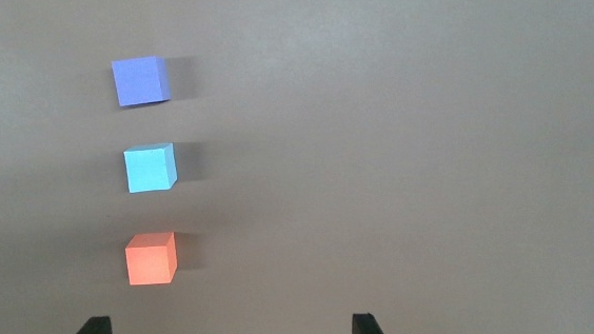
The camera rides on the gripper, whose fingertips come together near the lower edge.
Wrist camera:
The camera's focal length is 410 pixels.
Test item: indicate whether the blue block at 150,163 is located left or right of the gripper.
left
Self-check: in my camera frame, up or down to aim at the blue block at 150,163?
up
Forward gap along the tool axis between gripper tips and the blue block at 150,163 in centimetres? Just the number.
41.2
